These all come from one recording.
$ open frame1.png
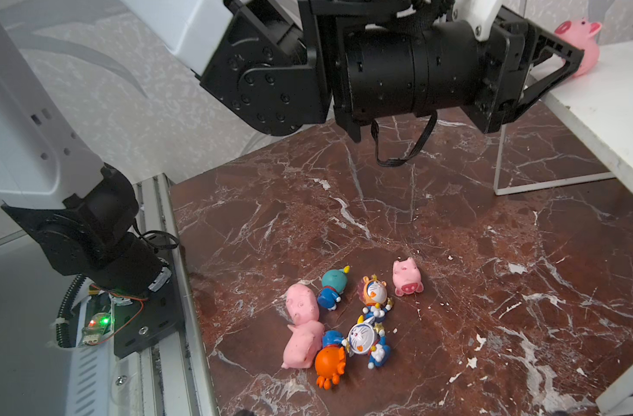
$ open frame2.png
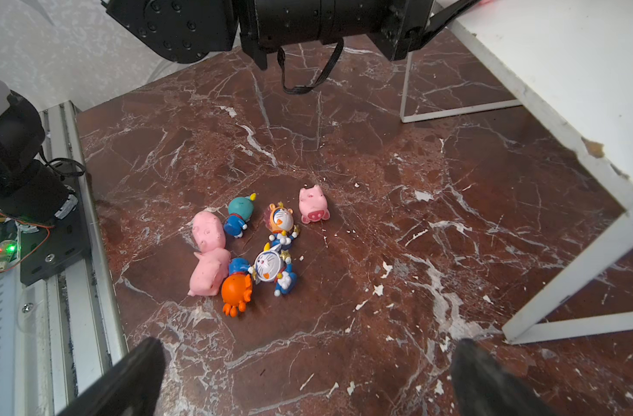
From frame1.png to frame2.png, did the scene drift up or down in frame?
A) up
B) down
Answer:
A
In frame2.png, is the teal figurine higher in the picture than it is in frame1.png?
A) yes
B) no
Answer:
A
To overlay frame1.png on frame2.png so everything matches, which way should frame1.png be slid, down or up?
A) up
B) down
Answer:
A
